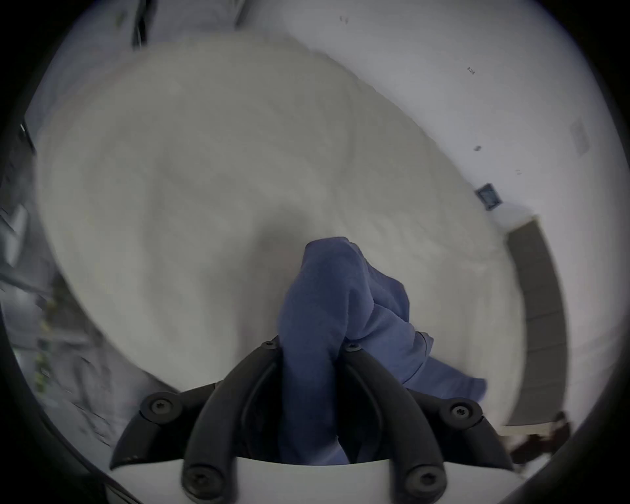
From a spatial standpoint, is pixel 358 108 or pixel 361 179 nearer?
pixel 361 179

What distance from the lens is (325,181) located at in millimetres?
224

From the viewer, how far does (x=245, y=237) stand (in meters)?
0.165

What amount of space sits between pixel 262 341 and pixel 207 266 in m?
0.080

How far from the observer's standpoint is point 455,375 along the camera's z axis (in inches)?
8.63

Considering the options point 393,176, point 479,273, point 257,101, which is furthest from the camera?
point 479,273

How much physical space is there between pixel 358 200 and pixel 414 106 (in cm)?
93.6

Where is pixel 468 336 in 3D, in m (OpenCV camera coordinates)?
(0.303, 0.165, 0.264)

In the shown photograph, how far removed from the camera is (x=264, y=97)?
0.237m

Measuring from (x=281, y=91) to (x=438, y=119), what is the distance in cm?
90.0

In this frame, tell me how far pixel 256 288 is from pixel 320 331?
8.6 centimetres

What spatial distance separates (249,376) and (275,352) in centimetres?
2.5

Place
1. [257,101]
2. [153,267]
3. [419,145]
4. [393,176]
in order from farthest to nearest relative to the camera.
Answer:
1. [419,145]
2. [393,176]
3. [257,101]
4. [153,267]

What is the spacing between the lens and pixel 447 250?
30.6 centimetres

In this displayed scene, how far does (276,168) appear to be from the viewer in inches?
7.92

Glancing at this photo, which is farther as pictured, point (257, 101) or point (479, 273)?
point (479, 273)

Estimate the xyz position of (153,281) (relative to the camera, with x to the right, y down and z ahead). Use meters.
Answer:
(-0.139, 0.025, 0.119)

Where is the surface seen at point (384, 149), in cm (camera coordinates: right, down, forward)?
(13.9, -21.0, 32.4)

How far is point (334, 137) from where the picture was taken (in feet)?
0.867

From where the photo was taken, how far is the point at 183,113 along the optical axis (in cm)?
17.0

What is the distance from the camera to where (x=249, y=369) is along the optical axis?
2.72 inches

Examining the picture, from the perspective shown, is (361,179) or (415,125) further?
(415,125)

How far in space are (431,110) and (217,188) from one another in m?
1.078
